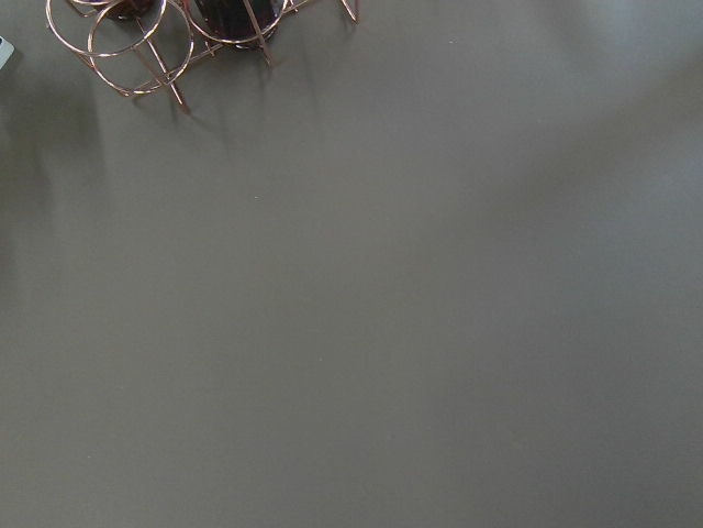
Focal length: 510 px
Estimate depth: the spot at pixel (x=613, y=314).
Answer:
Approximately 455 mm.
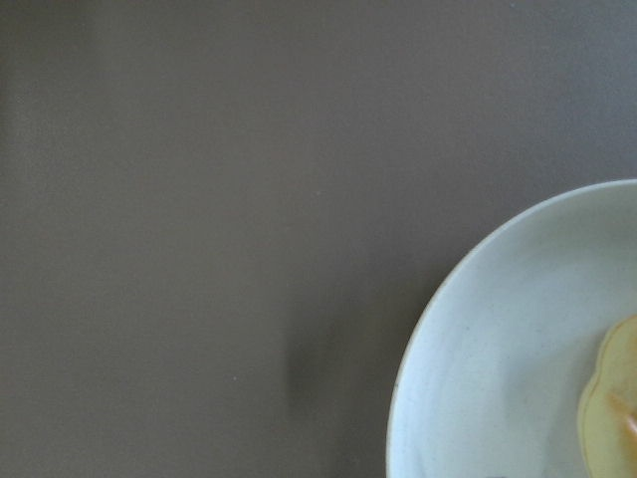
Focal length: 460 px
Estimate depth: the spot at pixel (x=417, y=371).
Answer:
Approximately 174 mm.
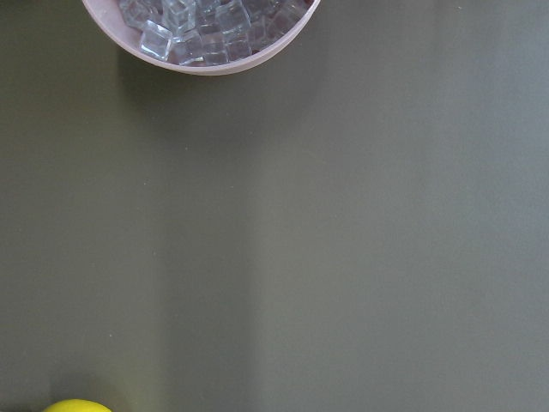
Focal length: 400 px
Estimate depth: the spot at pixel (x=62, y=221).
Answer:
Approximately 396 mm.
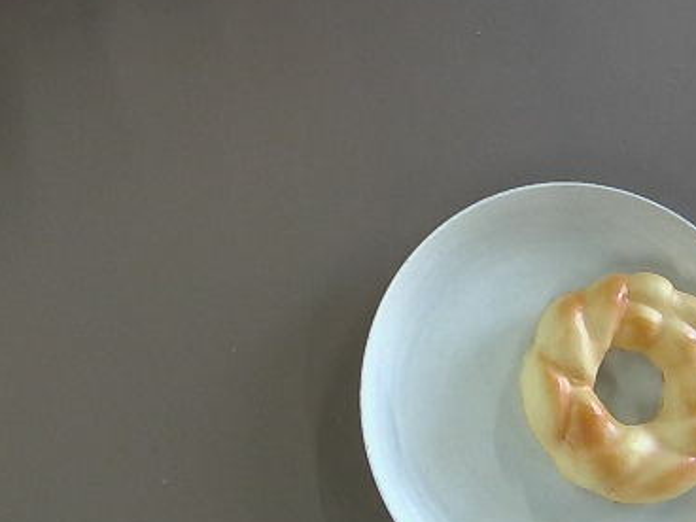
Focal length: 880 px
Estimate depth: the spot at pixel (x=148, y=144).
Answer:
Approximately 420 mm.
